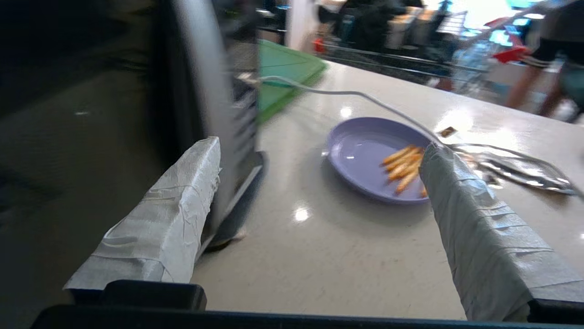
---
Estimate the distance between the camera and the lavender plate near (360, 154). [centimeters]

50.4 cm or so.

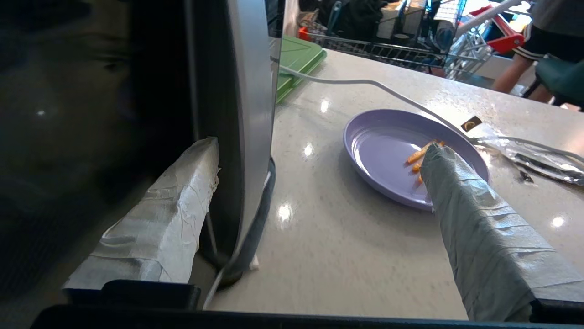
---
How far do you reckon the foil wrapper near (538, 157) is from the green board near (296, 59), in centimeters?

Somewhere around 44.3 cm.

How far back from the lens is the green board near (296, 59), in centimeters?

57.1 cm, roughly.

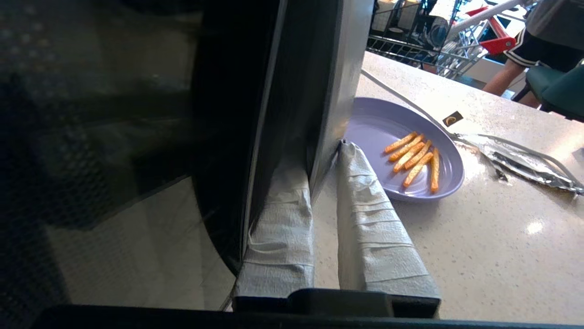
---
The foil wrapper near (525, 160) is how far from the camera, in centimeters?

It's about 46.3 cm away.

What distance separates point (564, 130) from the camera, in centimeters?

58.5 cm or so.

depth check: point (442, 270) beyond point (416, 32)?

No

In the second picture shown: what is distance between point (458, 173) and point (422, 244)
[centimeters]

25.4 cm or so.

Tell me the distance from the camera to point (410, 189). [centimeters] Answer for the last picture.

That's 37.0 cm.

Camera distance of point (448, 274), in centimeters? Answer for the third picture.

Close to 30.1 cm.

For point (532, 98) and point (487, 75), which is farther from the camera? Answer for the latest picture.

The more distant is point (487, 75).

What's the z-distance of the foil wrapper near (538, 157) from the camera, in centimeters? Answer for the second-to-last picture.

Somewhere near 46.3 cm.

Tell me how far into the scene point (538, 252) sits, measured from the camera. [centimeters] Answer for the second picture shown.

About 7.6 cm from the camera.

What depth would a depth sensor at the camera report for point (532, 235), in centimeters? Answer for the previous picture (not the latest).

Roughly 8.1 cm from the viewpoint.

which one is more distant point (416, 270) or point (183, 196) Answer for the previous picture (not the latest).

Point (416, 270) is farther.

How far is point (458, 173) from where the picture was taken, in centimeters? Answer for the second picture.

That's 10.5 cm.

